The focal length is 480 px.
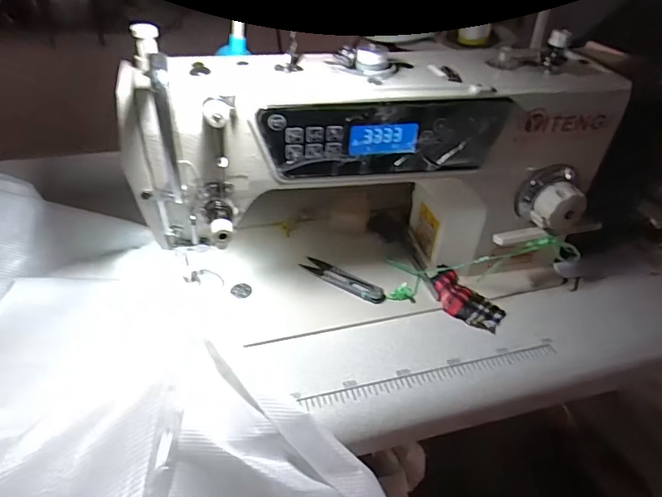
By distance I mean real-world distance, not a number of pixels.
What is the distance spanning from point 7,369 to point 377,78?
332mm

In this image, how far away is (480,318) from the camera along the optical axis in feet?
1.51

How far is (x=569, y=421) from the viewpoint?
807 millimetres

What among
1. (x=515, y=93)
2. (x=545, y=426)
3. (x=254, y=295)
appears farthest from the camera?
(x=545, y=426)

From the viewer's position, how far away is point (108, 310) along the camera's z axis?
37.7 centimetres

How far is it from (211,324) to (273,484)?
0.15 metres

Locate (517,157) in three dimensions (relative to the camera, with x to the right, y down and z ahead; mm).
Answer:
(168, -82, 428)

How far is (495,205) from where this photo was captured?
0.46 metres

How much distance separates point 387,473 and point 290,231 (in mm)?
291

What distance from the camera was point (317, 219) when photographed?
56.3cm

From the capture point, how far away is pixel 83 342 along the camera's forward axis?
1.149 ft

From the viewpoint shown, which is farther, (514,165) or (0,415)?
(514,165)

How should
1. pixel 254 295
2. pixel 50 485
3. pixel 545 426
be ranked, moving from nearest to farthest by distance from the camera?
pixel 50 485, pixel 254 295, pixel 545 426

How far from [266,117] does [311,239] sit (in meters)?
0.22

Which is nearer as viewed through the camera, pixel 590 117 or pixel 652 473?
pixel 590 117

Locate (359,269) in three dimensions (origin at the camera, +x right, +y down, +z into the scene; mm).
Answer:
(31, 23, 521)

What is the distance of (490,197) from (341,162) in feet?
0.53

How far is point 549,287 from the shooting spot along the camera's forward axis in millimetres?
505

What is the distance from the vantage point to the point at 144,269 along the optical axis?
45.7 cm

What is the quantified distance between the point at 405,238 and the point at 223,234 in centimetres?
24.6

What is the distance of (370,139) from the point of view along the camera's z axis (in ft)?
1.25

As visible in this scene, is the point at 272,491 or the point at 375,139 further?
the point at 375,139

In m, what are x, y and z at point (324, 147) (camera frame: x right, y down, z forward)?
(-0.005, -0.079, 0.371)
